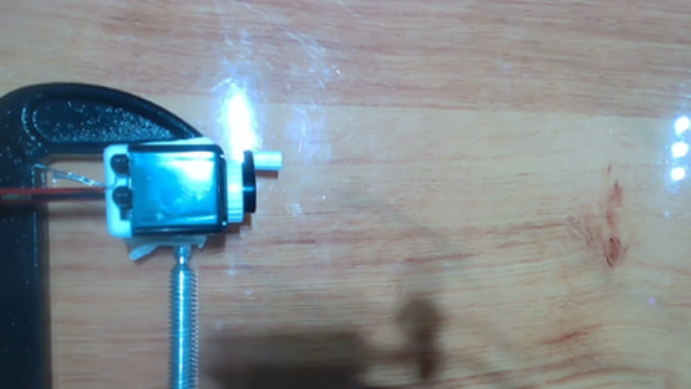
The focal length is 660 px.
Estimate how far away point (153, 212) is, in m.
0.325
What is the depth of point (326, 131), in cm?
40.5
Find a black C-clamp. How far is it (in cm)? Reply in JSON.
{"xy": [56, 120], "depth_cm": 38.6}
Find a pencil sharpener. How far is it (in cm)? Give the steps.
Location: (180, 190)
Endpoints: (106, 190), (255, 184)
Apparent span = √((255 − 106)² + (190 − 184)²) = 149 px
Actual span ≈ 7.8 cm
Distance = focal length × actual span ÷ apparent span = 660 × 7.8 ÷ 149 = 34.6 cm
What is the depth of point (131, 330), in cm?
40.8
